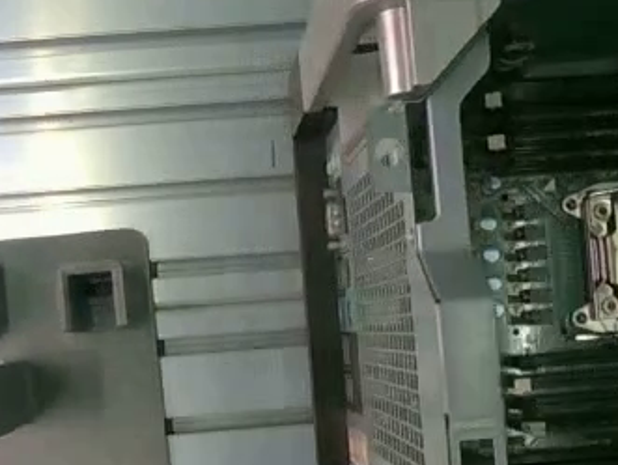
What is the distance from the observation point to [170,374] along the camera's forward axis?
1.193 feet

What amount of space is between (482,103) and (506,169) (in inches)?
1.37

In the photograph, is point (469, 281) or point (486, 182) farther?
point (486, 182)

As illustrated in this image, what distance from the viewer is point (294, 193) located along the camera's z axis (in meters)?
0.384

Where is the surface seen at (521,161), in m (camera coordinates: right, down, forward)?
(0.103, -0.034, 0.381)

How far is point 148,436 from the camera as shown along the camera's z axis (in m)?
0.353

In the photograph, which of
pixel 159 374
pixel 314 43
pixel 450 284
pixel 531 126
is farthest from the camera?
pixel 531 126

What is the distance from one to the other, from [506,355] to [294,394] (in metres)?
0.105

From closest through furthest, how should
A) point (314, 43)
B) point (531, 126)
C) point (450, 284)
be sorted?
point (450, 284), point (314, 43), point (531, 126)

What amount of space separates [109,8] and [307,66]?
0.128 m

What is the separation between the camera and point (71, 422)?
34.7cm

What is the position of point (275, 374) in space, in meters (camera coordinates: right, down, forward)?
(-0.017, 0.072, 0.371)

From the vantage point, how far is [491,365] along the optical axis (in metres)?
0.212

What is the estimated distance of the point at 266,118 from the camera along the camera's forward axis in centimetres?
38.7

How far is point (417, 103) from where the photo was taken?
0.237 metres

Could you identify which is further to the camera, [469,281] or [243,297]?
[243,297]

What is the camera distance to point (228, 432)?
14.31 inches

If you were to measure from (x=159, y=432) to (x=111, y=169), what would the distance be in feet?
0.444

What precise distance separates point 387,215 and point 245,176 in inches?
5.22

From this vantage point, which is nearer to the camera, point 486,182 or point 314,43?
point 314,43

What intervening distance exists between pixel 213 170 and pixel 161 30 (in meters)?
0.078

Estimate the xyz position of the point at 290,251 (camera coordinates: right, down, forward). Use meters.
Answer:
(-0.010, 0.010, 0.380)

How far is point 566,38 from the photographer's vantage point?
0.341 metres
